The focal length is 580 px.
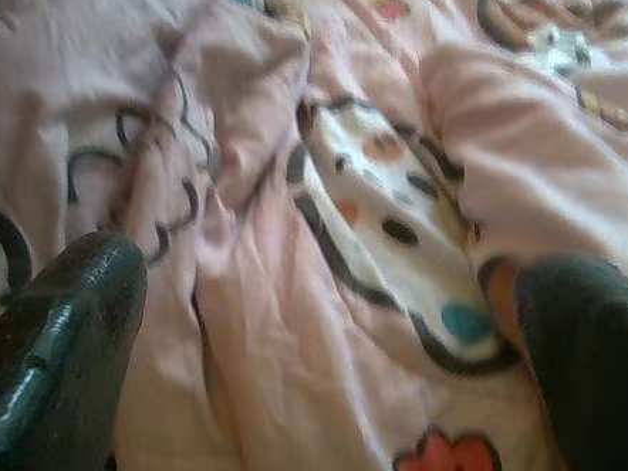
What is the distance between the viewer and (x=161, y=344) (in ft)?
0.862

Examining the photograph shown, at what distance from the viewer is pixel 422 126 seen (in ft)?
1.338

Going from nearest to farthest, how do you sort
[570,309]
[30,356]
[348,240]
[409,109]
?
[30,356] → [570,309] → [348,240] → [409,109]

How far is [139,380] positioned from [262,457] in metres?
0.066

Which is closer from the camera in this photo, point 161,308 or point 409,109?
point 161,308

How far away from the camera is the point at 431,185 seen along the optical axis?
377mm

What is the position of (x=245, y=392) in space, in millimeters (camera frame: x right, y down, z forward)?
(-32, 72, 259)

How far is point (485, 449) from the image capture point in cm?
27.6

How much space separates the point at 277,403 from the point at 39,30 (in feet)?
0.716

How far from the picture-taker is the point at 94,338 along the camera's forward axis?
2.95 inches

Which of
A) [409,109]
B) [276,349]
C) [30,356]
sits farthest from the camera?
[409,109]

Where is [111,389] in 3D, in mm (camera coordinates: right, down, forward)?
(-31, 23, 84)

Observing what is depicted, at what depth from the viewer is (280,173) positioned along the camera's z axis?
0.334 meters

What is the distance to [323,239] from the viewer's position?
307 mm

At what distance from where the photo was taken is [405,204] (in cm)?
34.5

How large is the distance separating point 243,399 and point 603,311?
0.204 m

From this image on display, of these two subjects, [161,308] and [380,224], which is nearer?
[161,308]

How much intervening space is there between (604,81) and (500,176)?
0.611 ft

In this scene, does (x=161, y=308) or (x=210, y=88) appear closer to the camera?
(x=161, y=308)

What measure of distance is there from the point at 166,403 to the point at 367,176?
179 mm

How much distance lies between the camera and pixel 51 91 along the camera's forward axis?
0.893 ft

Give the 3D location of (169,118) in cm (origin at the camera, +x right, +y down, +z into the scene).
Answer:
(-7.7, -6.2, 30.0)

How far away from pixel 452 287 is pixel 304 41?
7.70 inches
